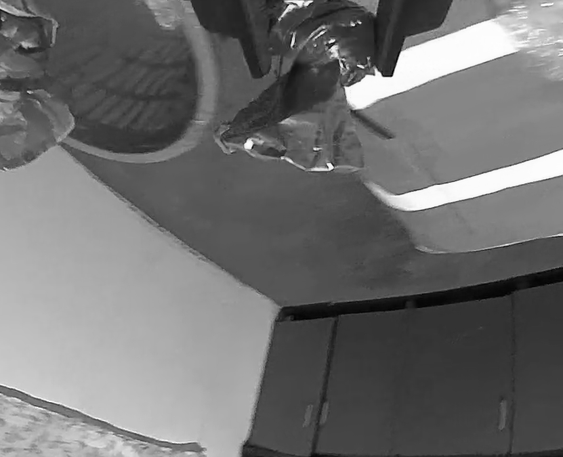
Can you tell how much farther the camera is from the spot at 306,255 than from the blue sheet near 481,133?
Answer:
134 cm
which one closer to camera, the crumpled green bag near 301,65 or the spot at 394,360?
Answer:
The crumpled green bag near 301,65
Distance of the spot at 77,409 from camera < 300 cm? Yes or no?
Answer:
Yes
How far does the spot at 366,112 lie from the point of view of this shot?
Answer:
28 cm
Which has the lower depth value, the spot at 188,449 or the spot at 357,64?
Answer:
The spot at 357,64
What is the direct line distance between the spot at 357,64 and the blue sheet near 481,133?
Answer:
21 cm
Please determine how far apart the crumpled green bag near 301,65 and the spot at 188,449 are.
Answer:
180 cm
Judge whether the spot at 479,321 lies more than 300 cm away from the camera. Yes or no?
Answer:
No
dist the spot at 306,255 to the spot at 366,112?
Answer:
135 cm
